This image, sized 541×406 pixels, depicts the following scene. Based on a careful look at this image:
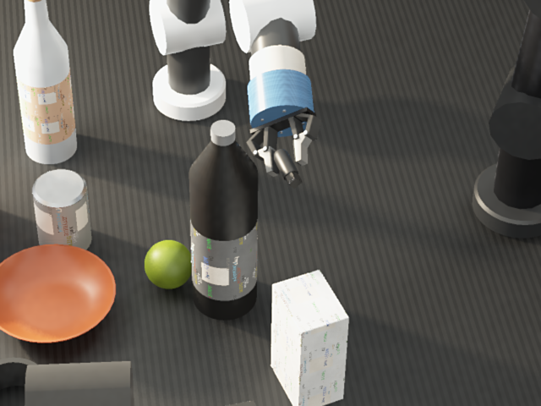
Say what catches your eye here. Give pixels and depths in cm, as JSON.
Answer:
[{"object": "ball", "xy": [168, 264], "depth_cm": 219.6}, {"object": "can", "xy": [62, 209], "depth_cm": 220.5}]

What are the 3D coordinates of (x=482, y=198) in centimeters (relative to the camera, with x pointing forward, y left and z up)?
(232.6, -30.2, 0.7)

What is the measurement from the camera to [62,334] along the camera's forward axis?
2.173m

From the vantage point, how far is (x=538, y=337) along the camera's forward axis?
2.189m

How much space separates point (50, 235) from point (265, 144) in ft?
1.174

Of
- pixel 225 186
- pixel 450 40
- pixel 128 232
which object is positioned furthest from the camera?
pixel 450 40

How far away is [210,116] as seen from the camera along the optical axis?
8.164 ft

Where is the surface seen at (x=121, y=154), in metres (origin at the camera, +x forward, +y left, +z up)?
(2.432, 0.223, 0.073)

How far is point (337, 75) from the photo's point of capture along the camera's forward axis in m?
2.566

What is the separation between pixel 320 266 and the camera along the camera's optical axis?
7.470 feet

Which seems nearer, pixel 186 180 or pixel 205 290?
pixel 205 290

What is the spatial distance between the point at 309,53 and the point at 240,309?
22.31 inches

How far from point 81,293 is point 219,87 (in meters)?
0.435

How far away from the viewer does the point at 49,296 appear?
2.225 meters

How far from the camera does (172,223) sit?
233.1cm

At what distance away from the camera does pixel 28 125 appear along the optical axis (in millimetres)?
2373

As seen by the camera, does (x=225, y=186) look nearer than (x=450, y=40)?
Yes

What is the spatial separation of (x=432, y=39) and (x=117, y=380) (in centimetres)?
113.5
